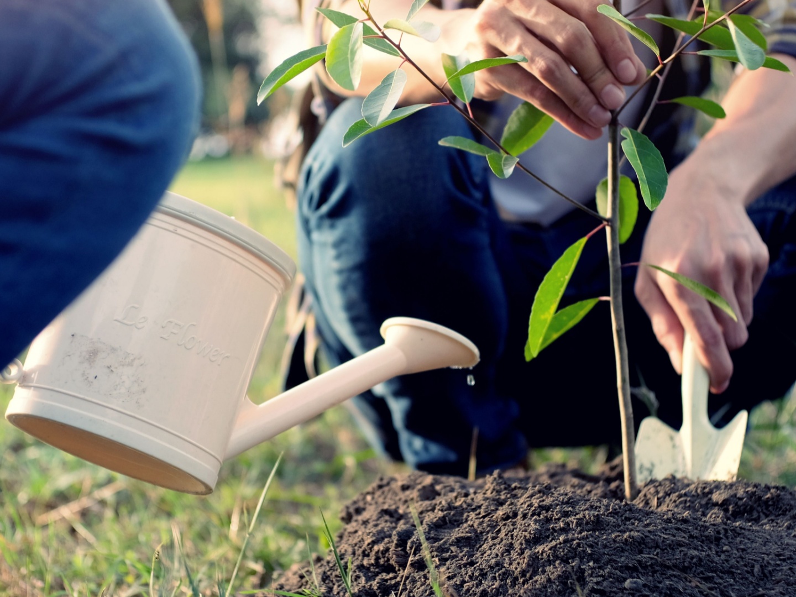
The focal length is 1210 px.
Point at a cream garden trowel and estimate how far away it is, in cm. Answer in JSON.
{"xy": [691, 436], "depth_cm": 89.6}
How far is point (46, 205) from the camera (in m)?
0.629
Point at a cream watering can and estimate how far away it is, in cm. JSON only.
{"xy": [188, 355], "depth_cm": 80.0}
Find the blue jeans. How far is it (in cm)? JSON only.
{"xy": [496, 270], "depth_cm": 105.6}
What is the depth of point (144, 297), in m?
0.794
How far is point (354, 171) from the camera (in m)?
1.032
